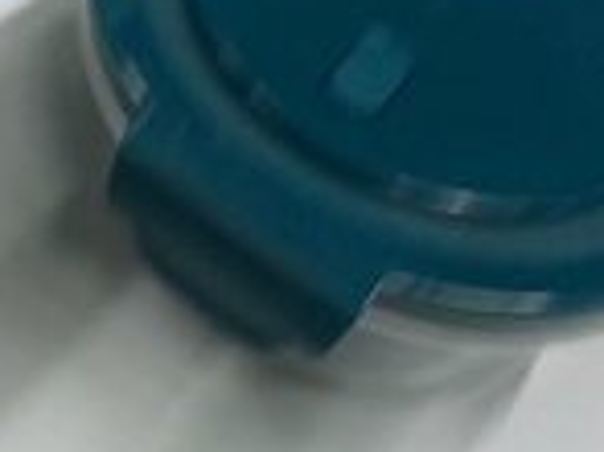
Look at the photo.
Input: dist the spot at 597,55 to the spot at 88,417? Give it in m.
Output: 0.135 m
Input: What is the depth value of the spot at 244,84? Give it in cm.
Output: 16.2 cm
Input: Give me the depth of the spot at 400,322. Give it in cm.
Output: 15.0 cm
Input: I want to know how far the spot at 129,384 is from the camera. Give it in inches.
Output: 7.7 in
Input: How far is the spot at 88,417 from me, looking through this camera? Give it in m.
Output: 0.190 m
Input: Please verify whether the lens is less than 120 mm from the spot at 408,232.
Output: no
